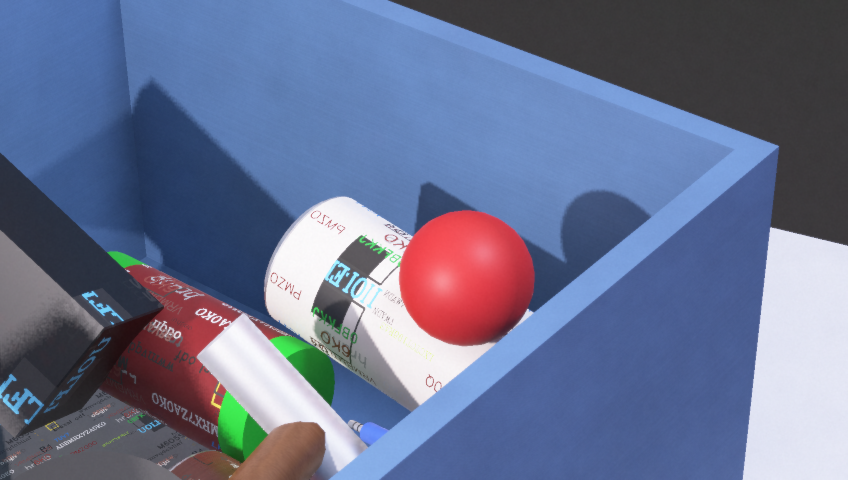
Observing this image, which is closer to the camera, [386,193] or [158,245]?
[386,193]

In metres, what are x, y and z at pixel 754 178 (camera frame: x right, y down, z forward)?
(0.138, -0.026, 0.854)

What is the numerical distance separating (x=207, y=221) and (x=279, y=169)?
80 millimetres

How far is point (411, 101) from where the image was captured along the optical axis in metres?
0.973

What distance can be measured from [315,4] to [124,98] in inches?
6.78

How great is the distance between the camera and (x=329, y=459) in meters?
0.832

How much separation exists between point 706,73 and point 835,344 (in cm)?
168.3

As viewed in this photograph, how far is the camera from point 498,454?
2.478 feet

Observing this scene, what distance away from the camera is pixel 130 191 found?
3.750 feet

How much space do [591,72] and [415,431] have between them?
82.13 inches

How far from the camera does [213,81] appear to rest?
1.062 meters

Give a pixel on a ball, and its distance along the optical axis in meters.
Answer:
[466,278], 0.824 meters

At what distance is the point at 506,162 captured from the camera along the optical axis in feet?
3.122

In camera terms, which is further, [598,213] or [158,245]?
[158,245]

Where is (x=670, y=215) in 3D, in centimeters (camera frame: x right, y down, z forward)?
(9.9, -1.0, 82.0)

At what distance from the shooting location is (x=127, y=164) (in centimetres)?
113.3

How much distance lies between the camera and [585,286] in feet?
2.562

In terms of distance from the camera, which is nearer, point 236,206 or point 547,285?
point 547,285
